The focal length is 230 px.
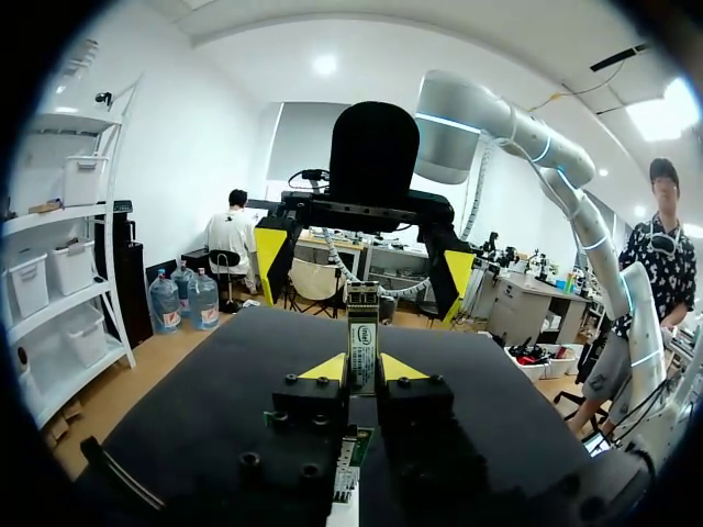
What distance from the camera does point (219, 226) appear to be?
5.866 ft

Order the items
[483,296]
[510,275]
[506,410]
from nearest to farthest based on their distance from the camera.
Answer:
[506,410]
[510,275]
[483,296]

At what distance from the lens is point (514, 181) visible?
101.51 inches

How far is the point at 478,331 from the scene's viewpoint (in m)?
2.355

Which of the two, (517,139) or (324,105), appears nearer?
(517,139)

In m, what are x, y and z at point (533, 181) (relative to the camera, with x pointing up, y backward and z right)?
(1.270, -2.520, 2.502)

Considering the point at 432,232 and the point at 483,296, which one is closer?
the point at 432,232

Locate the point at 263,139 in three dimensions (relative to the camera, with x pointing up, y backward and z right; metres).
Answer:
(1.848, -2.733, -1.423)

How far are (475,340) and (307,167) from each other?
2.913m

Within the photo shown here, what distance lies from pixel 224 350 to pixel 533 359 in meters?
2.037

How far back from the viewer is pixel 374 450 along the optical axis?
0.220 metres

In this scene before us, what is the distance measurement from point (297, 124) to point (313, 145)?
17.49 inches

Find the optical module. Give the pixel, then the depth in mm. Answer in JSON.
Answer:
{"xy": [360, 328], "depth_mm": 106}

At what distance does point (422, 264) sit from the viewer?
2.738 meters

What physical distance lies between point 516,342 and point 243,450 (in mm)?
2061

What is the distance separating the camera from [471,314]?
2560 millimetres

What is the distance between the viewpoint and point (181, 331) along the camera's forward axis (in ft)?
4.585

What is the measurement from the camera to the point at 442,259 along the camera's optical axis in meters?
0.127
